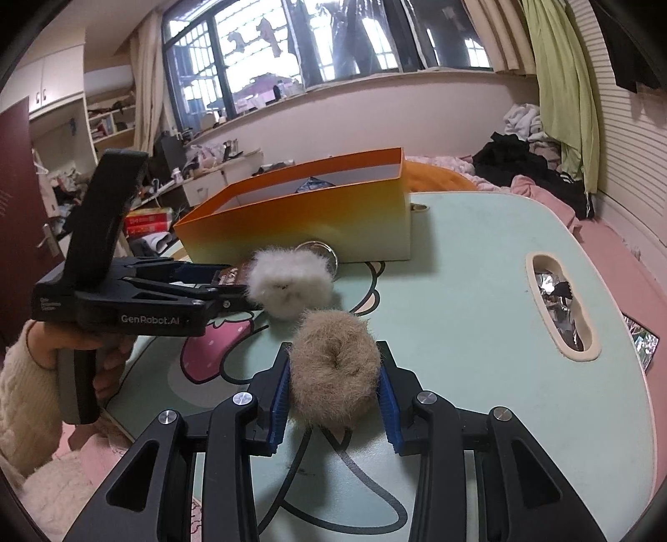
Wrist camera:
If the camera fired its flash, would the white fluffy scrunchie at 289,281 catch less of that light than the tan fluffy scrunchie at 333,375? yes
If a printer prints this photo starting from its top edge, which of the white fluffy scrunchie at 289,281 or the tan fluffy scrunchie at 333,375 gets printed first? the white fluffy scrunchie
